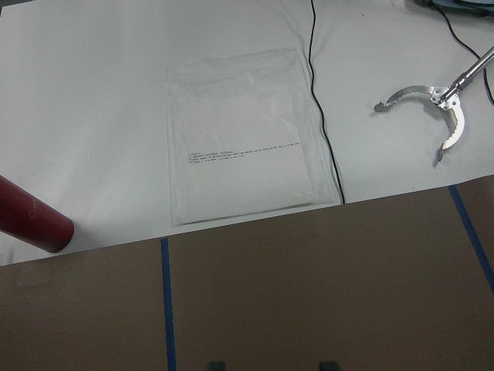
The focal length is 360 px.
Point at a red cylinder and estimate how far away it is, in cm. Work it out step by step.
Location: (30, 223)
Endpoints: (16, 238), (40, 200)
Apparent size = sqrt((40 - 16)^2 + (238 - 200)^2) = 45 px
Physical size ≈ 6.3 cm
Depth = focal length * physical size / apparent size = 360 * 6.3 / 45 = 50.4 cm
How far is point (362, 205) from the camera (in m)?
0.49
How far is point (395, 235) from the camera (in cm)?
47.1
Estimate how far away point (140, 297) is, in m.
0.46
